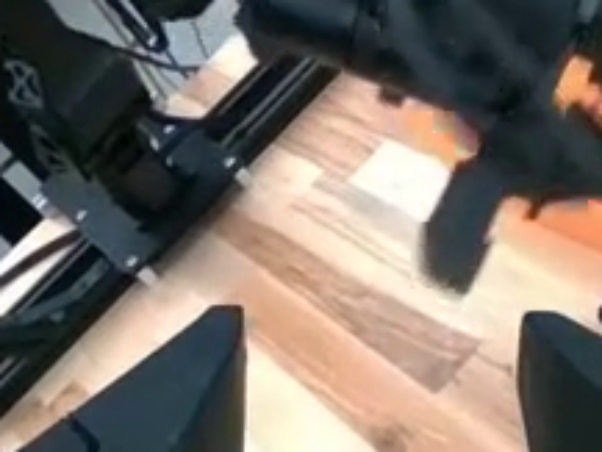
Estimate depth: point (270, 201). 68.8 centimeters.
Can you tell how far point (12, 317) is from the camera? 68.8 centimeters.
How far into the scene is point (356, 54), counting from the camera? 35.2 centimeters.
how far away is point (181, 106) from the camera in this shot 85.1 centimeters.
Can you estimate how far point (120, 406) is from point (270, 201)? 61.0 centimeters.
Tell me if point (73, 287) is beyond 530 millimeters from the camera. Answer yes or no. Yes.
